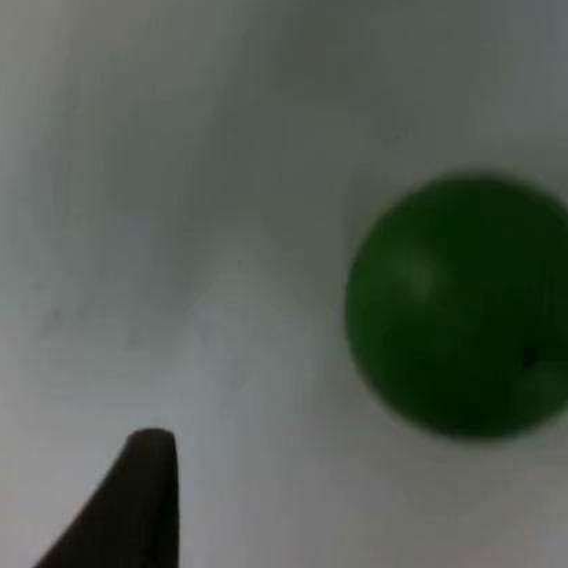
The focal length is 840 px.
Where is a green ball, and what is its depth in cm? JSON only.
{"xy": [480, 304], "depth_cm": 13.2}
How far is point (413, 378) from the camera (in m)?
0.138
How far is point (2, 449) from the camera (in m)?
0.164
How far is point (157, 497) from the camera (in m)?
0.095
